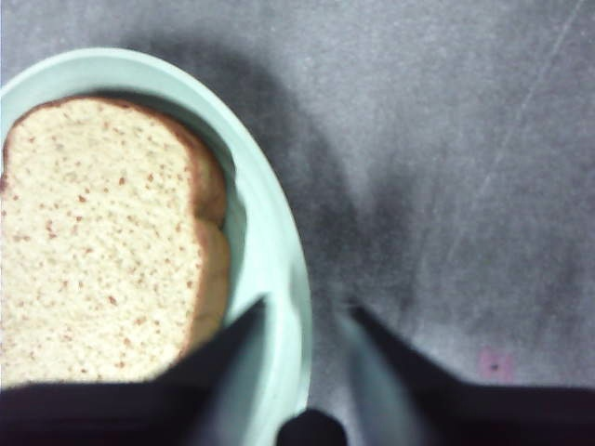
Q1. What is the depth gap between the gripper fingertips and the bread seen at x=93, y=242, along the approach direction only? Measure in centimetres. No need to be exact.
A1. Around 3 centimeters.

Q2. Which way and how far, horizontally and vertically, to line the fingers up with the bread seen at x=93, y=242? Measure in centimetres. No need to be exact.
A2. Left 8 centimeters; up 1 centimeter.

